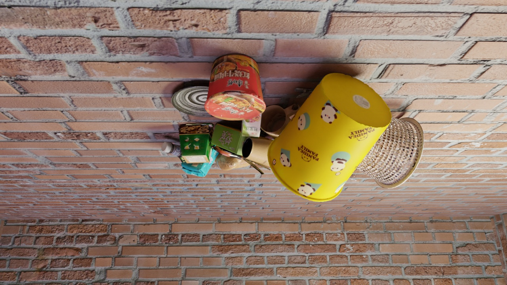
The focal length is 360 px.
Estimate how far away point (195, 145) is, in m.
1.137
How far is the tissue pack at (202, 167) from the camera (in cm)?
126.1
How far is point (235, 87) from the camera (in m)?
0.777
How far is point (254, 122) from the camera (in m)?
0.967
